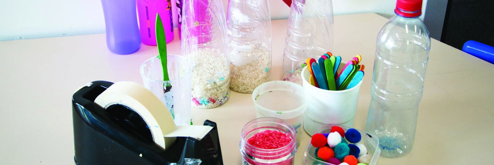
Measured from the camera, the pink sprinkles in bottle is 731 millimeters away.
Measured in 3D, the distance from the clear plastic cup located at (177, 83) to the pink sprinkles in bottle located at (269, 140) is 147 millimeters.
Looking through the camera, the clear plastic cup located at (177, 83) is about 770 millimeters away.
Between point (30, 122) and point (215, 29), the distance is 301 millimeters.
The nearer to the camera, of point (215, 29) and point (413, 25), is point (413, 25).
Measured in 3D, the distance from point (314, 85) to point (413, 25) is 151 millimeters.
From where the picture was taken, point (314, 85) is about 791 millimeters away.
